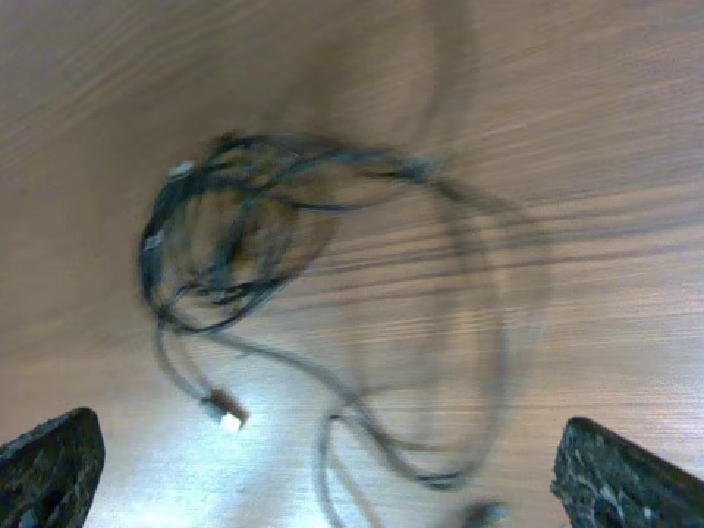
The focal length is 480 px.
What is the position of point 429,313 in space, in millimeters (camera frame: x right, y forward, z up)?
(42, 262, -27)

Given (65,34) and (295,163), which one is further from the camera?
(65,34)

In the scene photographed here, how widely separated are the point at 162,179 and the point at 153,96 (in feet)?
0.182

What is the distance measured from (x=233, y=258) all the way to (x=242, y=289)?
2.1cm

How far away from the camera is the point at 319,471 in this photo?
32.3cm

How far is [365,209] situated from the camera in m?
0.264

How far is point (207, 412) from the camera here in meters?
0.357

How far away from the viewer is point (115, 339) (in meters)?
0.388

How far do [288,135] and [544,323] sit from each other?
172 mm

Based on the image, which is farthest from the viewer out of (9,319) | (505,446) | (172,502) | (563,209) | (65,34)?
(9,319)

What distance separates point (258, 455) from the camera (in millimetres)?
344

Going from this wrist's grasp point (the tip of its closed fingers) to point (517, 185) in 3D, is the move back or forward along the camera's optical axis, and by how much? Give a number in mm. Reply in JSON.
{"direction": "forward", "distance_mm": 133}

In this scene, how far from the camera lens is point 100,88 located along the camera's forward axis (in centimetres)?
33.3

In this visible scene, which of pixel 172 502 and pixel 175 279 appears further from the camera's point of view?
pixel 172 502

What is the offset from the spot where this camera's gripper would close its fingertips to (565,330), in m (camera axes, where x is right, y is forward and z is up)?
(0.107, 0.139, 0.002)

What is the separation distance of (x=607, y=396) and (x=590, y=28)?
0.548 ft

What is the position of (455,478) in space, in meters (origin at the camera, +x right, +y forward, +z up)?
(0.060, 0.278, -0.125)

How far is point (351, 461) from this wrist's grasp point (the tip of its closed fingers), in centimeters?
23.3

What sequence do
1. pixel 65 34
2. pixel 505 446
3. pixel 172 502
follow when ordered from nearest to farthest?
1. pixel 505 446
2. pixel 65 34
3. pixel 172 502

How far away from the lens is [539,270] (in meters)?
0.232

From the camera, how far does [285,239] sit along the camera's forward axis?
0.292 m

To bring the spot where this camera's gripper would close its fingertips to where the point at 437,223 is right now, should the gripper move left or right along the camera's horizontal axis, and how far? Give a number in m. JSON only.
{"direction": "right", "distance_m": 0.048}

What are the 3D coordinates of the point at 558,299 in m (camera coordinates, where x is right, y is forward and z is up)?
(0.099, 0.232, -0.017)

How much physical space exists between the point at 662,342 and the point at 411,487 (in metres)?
0.163

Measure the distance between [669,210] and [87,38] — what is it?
0.371 meters

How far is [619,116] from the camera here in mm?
205
